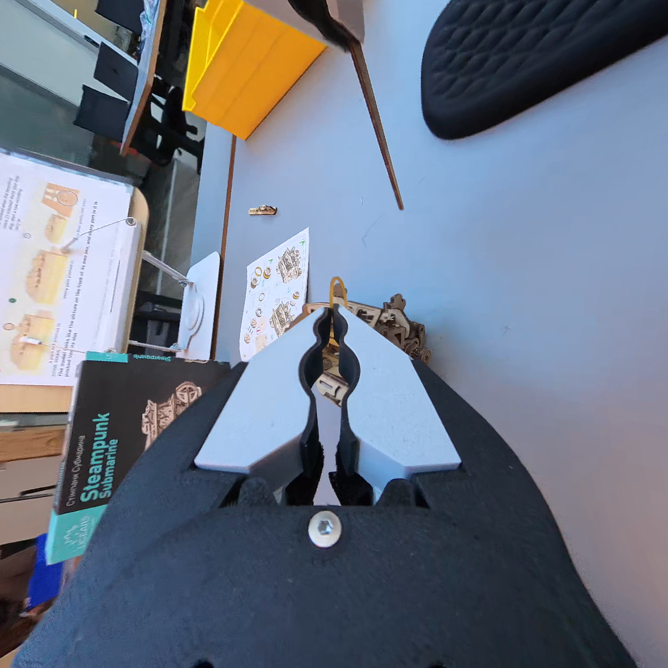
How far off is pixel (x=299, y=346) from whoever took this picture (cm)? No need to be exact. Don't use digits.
Ten centimetres
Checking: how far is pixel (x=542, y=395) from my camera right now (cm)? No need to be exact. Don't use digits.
Sixteen centimetres
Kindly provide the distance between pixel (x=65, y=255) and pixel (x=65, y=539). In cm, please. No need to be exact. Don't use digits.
Thirty-four centimetres
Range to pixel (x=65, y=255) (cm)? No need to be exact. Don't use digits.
Thirty-eight centimetres
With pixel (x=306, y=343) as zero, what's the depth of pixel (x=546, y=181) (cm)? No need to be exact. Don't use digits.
Seven centimetres
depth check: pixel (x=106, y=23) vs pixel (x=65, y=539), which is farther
Pixel (x=106, y=23)
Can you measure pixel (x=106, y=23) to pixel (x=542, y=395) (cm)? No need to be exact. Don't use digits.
Six hundred forty-eight centimetres
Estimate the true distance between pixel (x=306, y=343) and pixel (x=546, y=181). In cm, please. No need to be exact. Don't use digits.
Nineteen centimetres
